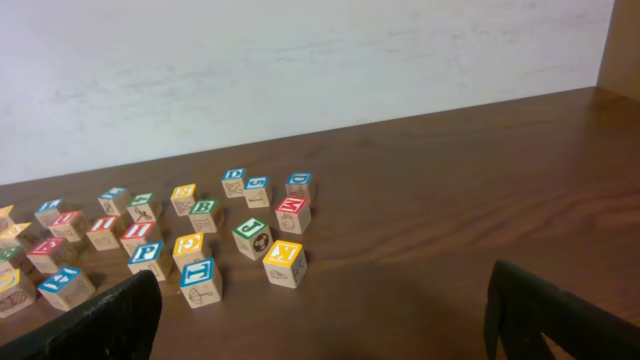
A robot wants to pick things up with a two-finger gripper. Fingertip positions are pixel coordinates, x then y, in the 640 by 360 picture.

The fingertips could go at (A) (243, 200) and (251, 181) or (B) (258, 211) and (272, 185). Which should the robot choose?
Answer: B

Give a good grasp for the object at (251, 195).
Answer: [[241, 199], [279, 196]]

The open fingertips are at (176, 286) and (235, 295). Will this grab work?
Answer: Yes

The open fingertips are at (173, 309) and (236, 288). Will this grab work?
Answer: Yes

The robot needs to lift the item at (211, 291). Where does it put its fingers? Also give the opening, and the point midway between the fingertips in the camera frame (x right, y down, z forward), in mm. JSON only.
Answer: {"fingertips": [[178, 294], [233, 281]], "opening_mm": 54, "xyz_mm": [-108, 107, 315]}

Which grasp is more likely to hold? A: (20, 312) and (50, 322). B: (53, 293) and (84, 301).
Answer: B

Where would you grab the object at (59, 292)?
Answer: [[40, 295], [93, 304]]

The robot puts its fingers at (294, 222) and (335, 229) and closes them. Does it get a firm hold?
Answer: No

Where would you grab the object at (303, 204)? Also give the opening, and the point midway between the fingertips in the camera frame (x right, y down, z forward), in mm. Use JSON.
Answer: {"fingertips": [[274, 233], [314, 208]], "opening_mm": 59, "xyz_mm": [-26, 50, 384]}

